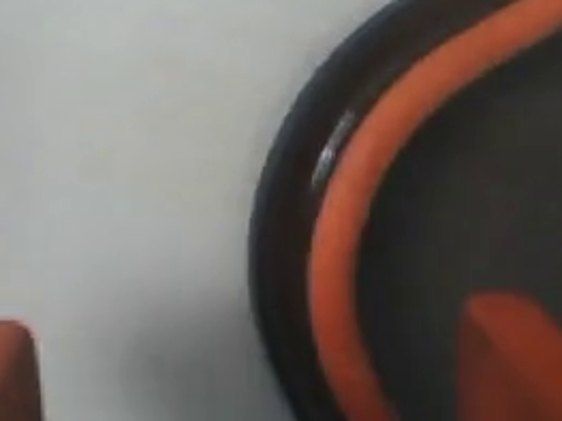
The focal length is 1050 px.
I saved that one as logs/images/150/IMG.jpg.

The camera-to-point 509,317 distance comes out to 116 mm.
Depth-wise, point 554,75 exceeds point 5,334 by 46 mm.
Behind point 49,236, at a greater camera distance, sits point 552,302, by 25 mm.
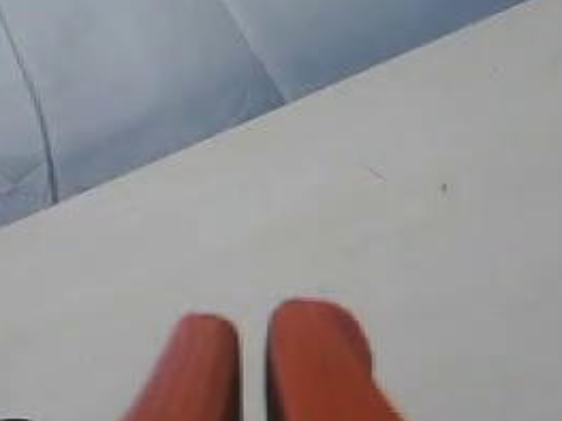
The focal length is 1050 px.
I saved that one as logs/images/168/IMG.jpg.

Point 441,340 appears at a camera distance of 454 mm.
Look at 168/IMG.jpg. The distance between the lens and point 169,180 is 731 mm.
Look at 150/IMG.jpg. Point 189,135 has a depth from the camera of 149 mm.
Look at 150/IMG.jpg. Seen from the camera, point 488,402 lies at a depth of 124 mm.
